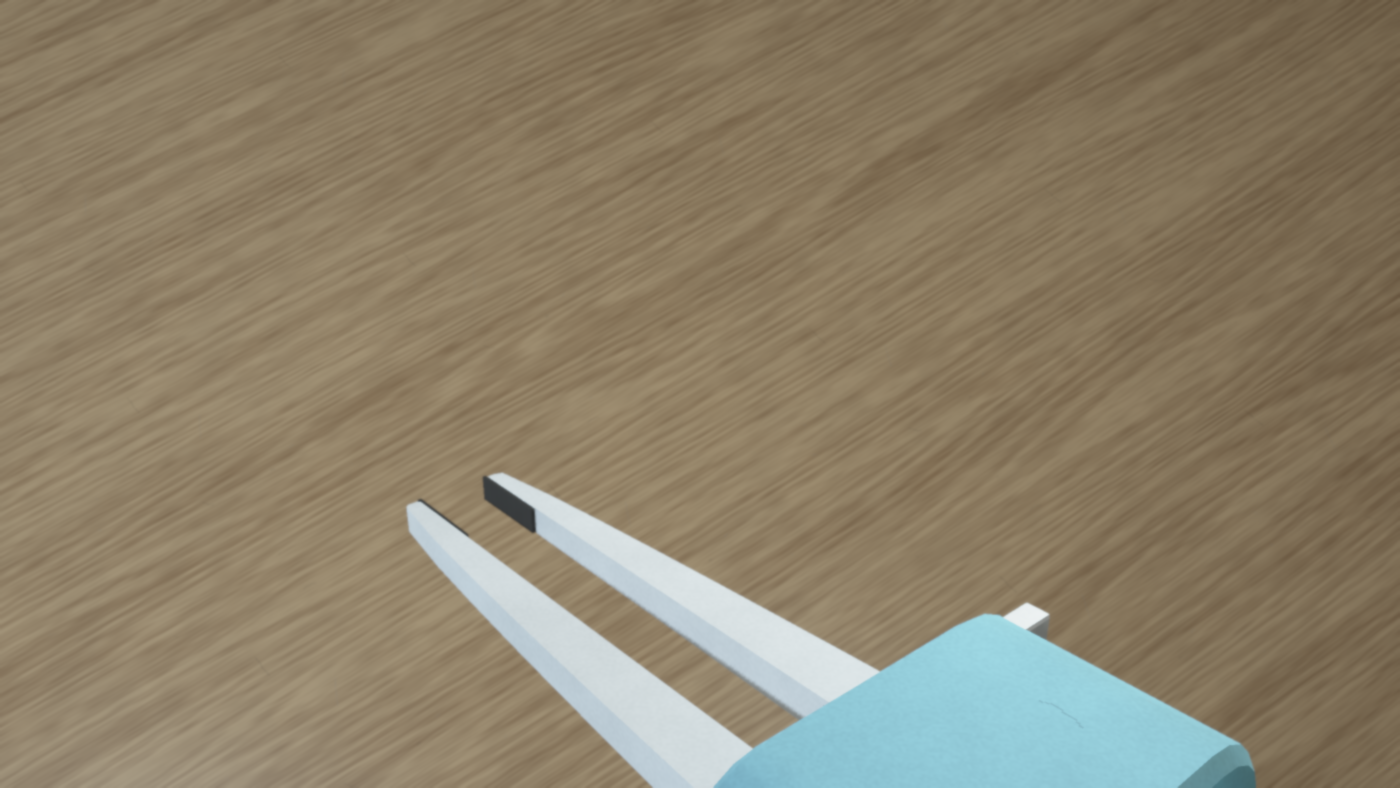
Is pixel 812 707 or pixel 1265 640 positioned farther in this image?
pixel 1265 640

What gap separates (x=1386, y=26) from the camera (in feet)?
5.349

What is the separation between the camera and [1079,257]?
58.64 inches

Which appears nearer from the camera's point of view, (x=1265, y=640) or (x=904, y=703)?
(x=904, y=703)

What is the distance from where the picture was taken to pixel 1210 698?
1.272 m

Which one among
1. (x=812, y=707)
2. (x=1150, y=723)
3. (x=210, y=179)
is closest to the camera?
(x=1150, y=723)

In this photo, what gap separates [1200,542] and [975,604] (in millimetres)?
265

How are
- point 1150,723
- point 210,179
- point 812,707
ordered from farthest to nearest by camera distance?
1. point 210,179
2. point 812,707
3. point 1150,723

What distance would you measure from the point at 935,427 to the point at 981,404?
2.47 inches

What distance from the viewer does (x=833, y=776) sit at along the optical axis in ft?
0.556

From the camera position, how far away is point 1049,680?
0.621ft

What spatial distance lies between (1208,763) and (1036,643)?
0.034 meters

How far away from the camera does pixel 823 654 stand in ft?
0.750

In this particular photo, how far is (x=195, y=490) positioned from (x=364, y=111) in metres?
0.542

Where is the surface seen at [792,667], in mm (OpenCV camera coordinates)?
(17, 51, 225)

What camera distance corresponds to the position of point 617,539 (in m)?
0.268

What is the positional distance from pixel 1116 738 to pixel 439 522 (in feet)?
0.513

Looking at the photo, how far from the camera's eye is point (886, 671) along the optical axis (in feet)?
0.627

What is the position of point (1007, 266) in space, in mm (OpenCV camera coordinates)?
(377, -156, 1485)

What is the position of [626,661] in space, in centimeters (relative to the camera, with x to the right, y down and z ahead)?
(-1.4, 5.0, 22.7)

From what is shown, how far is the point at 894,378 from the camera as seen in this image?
1.425 metres

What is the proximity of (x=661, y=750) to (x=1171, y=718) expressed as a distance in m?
0.081
